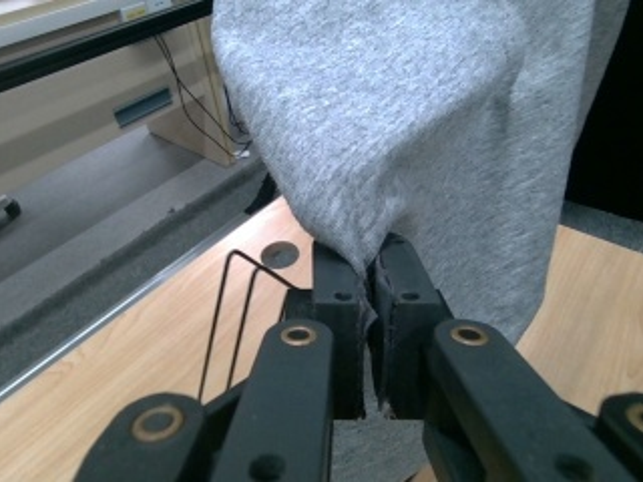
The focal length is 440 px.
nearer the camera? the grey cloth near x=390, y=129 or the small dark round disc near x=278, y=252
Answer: the grey cloth
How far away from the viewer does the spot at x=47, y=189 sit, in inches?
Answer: roughly 69 inches
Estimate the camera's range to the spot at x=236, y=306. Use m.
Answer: roughly 0.50 metres
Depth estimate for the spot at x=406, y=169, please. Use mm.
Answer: roughly 104 millimetres
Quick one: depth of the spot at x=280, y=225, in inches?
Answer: roughly 24 inches
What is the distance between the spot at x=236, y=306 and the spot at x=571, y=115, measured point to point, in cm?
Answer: roughly 41 centimetres
